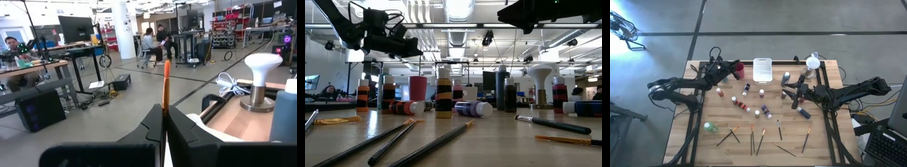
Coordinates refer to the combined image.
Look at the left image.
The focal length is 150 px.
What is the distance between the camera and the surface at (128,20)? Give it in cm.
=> 538.2 centimeters
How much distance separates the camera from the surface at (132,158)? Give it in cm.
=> 3.6 centimeters
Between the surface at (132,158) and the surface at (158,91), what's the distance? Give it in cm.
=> 284.6 centimeters
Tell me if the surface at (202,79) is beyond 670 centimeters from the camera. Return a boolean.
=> false
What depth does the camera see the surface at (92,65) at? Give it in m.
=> 5.004 meters
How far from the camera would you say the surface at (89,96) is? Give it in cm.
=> 292.1 centimeters
